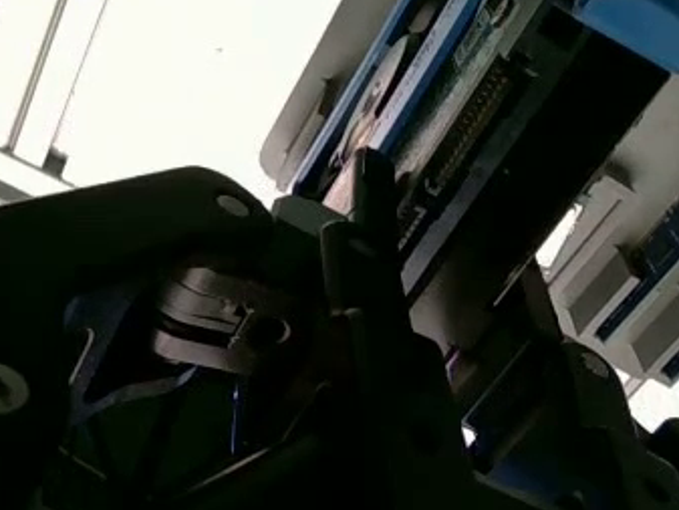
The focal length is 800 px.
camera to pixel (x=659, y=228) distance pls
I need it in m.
0.324m
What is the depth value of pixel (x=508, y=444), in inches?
4.8in
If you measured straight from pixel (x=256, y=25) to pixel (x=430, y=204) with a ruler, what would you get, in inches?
7.6in
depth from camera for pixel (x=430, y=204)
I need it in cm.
14.1cm
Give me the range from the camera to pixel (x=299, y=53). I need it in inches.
12.4in
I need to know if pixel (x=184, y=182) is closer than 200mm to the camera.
yes
